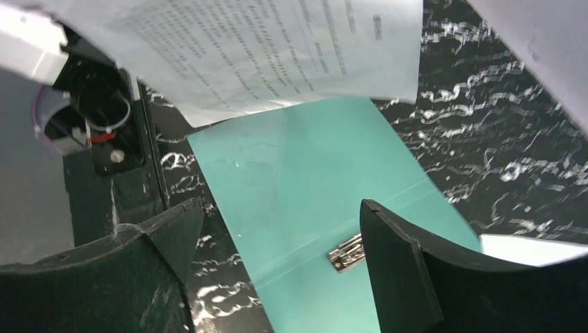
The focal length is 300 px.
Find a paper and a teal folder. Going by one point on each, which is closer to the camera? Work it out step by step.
Paper: at (238, 57), depth: about 26.4 cm
Teal folder: at (299, 159), depth: about 46.7 cm
Comparison: 26.4 < 46.7
Closer: paper
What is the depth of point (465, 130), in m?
0.513
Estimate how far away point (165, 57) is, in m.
0.254
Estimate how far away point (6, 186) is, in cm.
42.1
